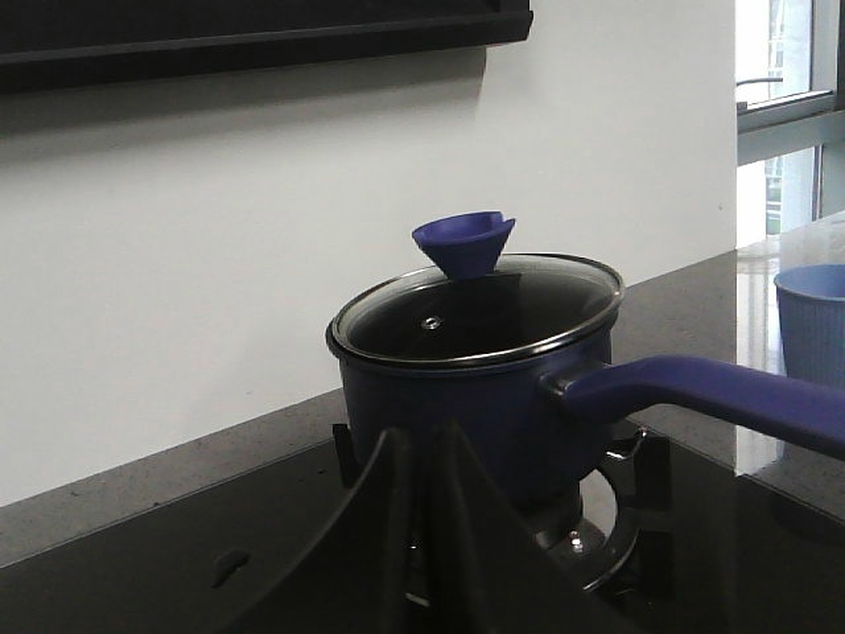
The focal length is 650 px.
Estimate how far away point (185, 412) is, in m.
0.579
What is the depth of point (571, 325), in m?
0.316
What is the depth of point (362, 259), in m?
0.626
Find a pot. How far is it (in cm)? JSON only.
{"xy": [526, 340], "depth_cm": 30.9}
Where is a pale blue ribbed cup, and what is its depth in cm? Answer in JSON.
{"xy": [799, 304], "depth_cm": 45.3}
